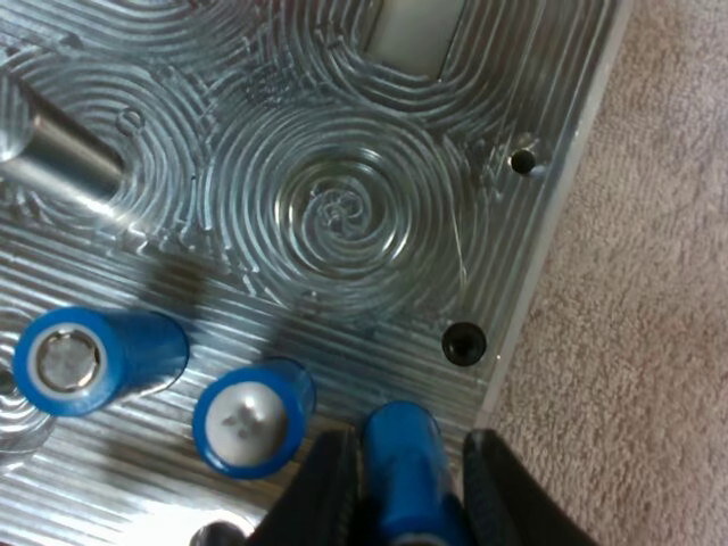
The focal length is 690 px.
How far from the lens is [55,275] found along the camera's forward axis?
0.157m

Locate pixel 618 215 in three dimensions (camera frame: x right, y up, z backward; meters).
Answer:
(0.079, 0.022, -0.223)

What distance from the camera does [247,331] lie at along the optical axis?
0.159 meters

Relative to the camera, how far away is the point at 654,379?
22.2 cm

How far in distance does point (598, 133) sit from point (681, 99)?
0.030 meters

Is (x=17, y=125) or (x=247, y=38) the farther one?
(x=247, y=38)

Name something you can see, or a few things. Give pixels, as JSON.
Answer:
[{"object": "bright blue cylinder", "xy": [404, 449]}]

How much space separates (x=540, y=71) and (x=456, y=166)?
0.031 metres

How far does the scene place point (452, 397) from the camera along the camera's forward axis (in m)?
0.161

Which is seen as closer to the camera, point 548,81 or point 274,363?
point 274,363

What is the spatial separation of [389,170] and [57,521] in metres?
0.109

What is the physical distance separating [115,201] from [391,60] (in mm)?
72

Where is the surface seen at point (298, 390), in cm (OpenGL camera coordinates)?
(-1.3, -1.9, -12.3)

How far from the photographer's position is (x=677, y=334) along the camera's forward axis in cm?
22.3

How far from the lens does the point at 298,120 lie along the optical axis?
0.162 metres

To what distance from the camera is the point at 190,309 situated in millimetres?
158

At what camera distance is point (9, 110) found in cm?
11.7
